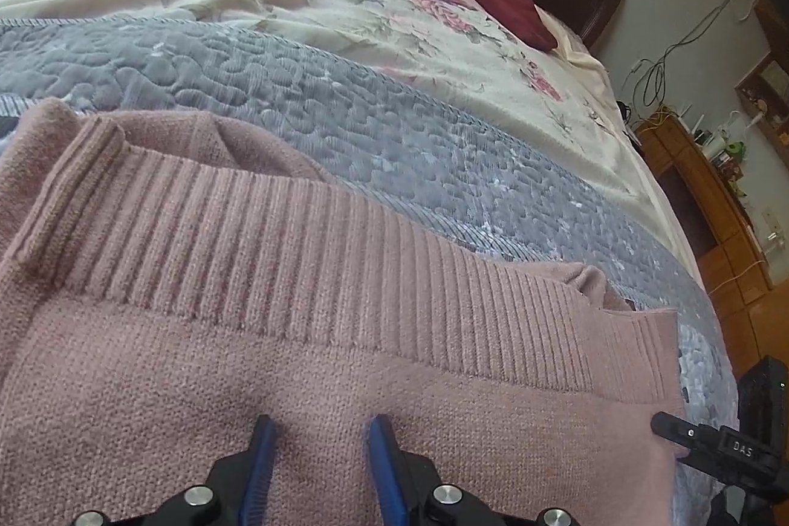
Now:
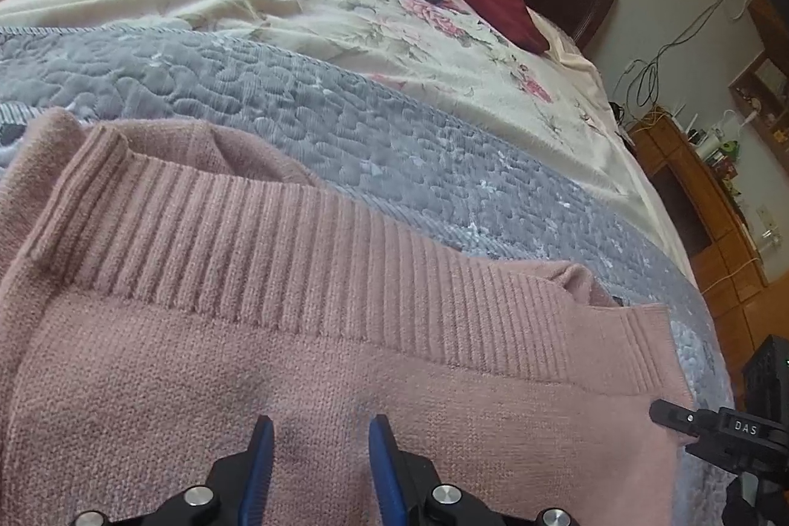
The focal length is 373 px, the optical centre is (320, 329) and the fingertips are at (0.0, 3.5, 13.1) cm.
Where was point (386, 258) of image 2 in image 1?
[401, 259]
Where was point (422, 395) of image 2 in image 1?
[439, 407]
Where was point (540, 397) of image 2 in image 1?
[558, 406]
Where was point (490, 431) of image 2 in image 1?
[508, 444]
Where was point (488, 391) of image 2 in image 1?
[506, 401]
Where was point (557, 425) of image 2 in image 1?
[574, 435]
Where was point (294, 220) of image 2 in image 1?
[303, 219]
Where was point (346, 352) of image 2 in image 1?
[358, 363]
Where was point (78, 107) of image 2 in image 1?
[75, 99]
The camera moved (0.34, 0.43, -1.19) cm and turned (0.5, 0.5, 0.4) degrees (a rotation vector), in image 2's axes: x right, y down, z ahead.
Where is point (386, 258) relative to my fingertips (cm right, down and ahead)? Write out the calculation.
Match in image 1: (401, 259)
Lens distortion: too large to triangulate
Estimated depth ≈ 17.3 cm
Right of the camera = (x - centre x) * depth / focal length = (386 - 320) * 17.3 / 373 = 3.1 cm
Down from the camera = (y - centre y) * depth / focal length = (258 - 329) * 17.3 / 373 = -3.3 cm
Offset = (right, down, depth) - fingertips = (3.1, -3.3, 17.3) - (0.0, 3.5, 13.1) = (3.1, -6.8, 4.2) cm
If I closed now, would that point be between the fingertips? no
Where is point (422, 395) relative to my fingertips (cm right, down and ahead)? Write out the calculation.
Match in image 1: (439, 407)
Lens distortion: too large to triangulate
Estimated depth ≈ 15.0 cm
Right of the camera = (x - centre x) * depth / focal length = (422 - 320) * 15.0 / 373 = 4.1 cm
Down from the camera = (y - centre y) * depth / focal length = (395 - 329) * 15.0 / 373 = 2.7 cm
Offset = (right, down, depth) - fingertips = (4.1, 2.7, 15.0) - (0.0, 3.5, 13.1) = (4.1, -0.8, 1.9) cm
If I closed now, would that point be between the fingertips? no
